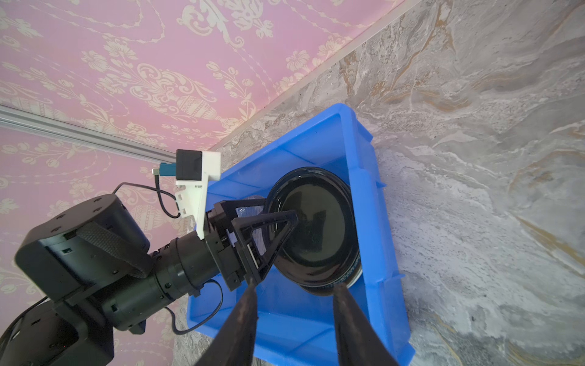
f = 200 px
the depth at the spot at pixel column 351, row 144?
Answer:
Around 8.0in.
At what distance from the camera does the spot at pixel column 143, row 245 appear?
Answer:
Its depth is about 8.1in.
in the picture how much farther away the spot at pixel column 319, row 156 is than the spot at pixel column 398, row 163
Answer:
1.8in farther.
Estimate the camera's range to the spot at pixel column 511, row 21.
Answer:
Depth: 8.3in.
